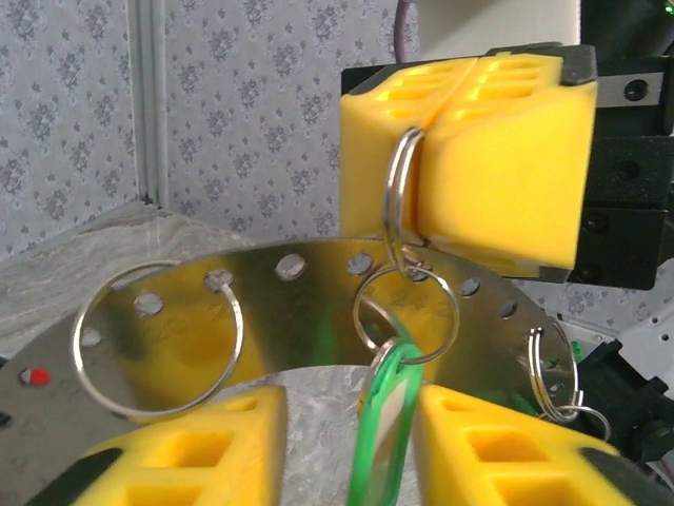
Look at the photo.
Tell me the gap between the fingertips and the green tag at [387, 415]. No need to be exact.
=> About 1cm from the green tag at [387, 415].
